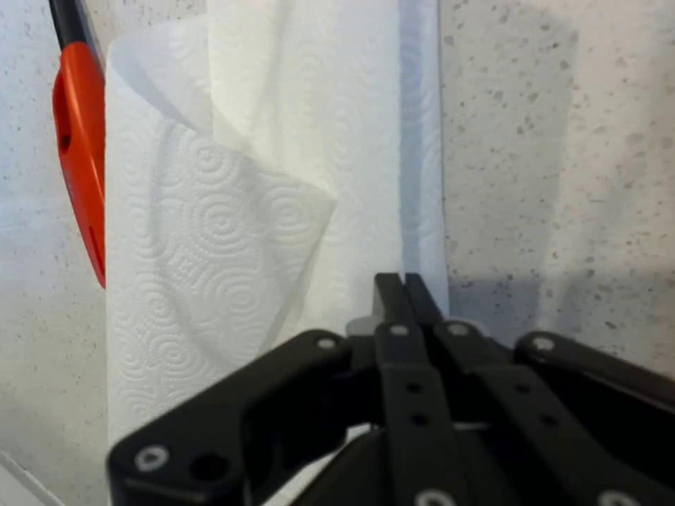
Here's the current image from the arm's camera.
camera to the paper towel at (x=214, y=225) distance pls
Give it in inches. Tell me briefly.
The distance between the lens and the paper towel at (x=214, y=225) is 8.1 in.

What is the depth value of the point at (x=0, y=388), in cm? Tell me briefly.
Measured from the camera, the point at (x=0, y=388) is 45.5 cm away.

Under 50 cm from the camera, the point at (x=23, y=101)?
yes

